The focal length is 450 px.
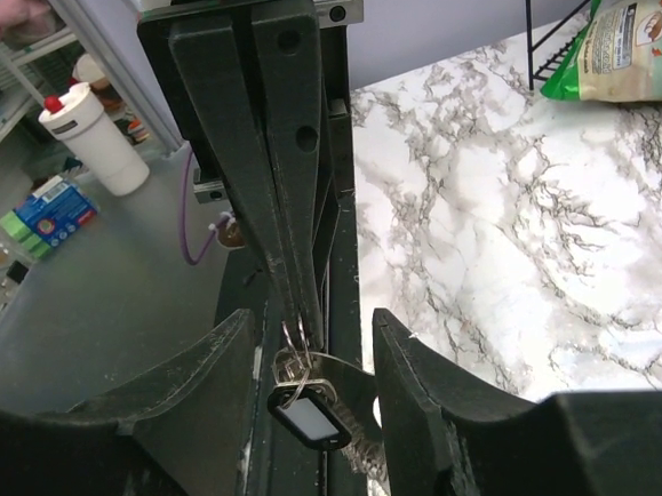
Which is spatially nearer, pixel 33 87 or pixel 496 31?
pixel 496 31

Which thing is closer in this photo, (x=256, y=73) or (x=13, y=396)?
(x=256, y=73)

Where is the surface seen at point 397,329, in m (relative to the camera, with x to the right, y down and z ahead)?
(0.018, 0.022, 0.120)

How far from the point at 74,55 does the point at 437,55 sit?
2.112 m

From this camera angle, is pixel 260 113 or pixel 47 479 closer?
pixel 47 479

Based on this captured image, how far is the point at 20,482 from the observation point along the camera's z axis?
1.64 inches

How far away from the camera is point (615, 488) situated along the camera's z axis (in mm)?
29

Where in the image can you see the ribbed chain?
(367, 448)

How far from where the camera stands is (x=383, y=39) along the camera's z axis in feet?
2.285

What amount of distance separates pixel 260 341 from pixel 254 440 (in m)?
0.098

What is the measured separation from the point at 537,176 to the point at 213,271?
0.379 meters

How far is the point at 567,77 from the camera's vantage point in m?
0.463

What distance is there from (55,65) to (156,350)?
2.295 m

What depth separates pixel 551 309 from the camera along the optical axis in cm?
36.0

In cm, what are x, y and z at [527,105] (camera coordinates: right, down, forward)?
(23.7, -17.1, 54.3)

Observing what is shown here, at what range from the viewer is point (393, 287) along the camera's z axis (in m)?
0.432

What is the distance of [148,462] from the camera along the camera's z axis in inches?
2.43

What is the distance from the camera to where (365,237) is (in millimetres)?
491
